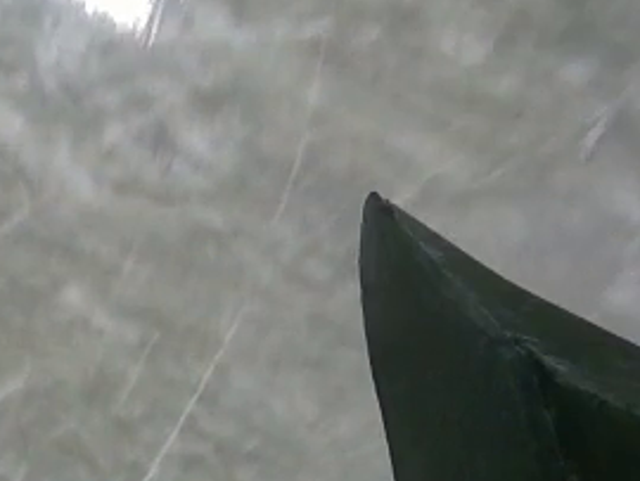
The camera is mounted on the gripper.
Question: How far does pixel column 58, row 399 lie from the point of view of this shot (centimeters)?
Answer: 35.5

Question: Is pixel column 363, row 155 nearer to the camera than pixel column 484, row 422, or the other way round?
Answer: pixel column 484, row 422

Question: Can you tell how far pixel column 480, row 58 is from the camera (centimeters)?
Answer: 28.4

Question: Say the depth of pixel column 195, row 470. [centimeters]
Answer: 35.6

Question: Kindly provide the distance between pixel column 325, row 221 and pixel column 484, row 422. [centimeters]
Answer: 21.9

